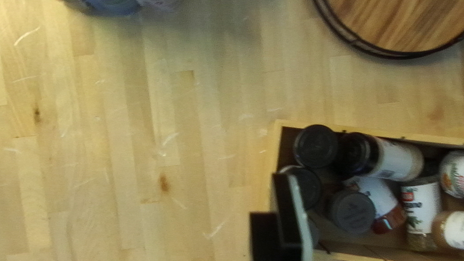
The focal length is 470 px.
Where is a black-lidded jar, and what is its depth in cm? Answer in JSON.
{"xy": [381, 158], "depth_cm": 48.0}
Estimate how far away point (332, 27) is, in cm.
56.5
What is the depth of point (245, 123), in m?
0.58
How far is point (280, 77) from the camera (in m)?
0.58
